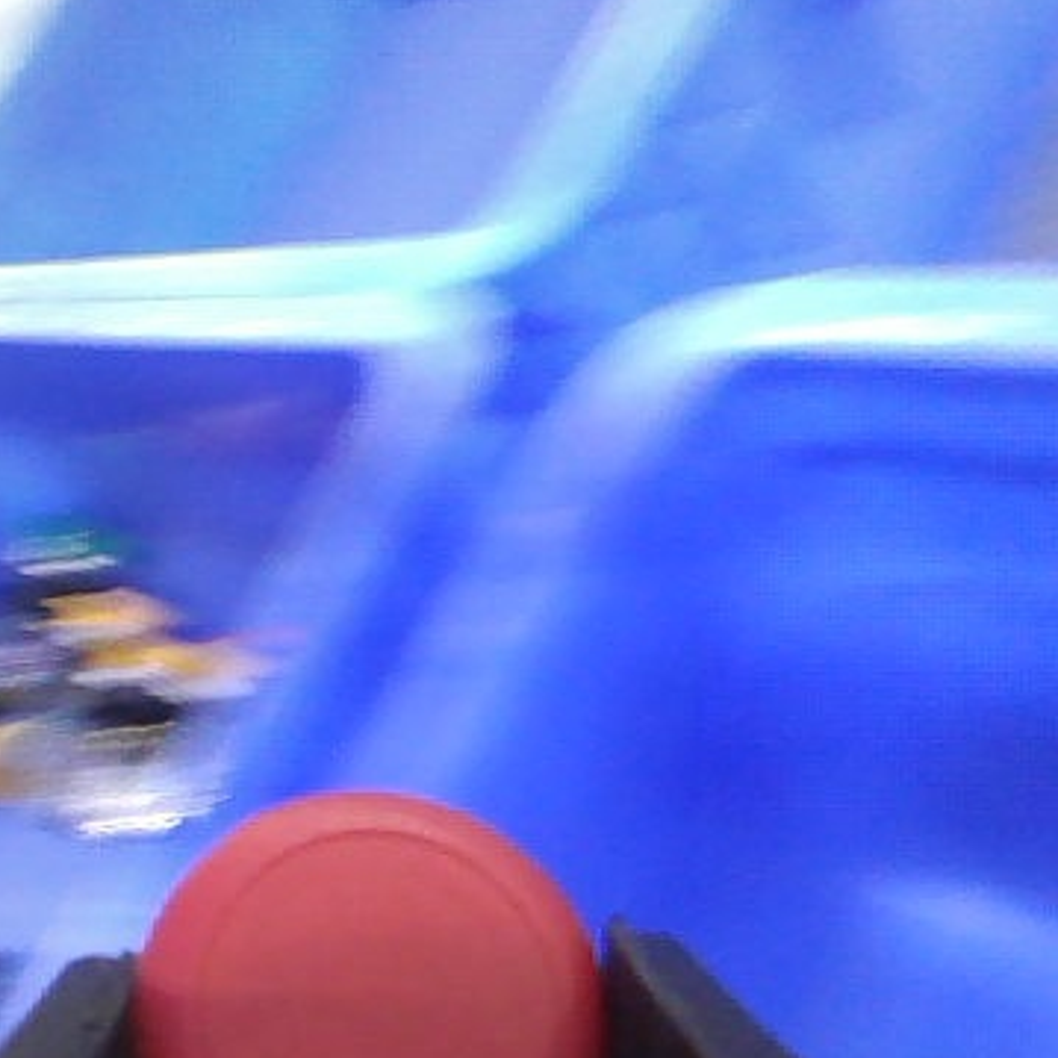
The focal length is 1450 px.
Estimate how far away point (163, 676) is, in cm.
54.2
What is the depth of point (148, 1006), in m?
0.11
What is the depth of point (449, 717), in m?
0.26
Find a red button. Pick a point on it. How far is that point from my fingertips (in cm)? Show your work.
Where the fingertips would meet: at (381, 1057), depth ≈ 11.7 cm
Red button: at (369, 988), depth ≈ 10.5 cm
Ahead = object depth − fingertip depth = 10.5 − 11.7 = -1.2 cm
Right of the fingertips ≈ -0.1 cm
Down from the fingertips ≈ -0.8 cm
Total distance = √(ahead² + right² + down²) = √((-1.2)² + (-0.1)² + (-0.8)²) = 1.4 cm
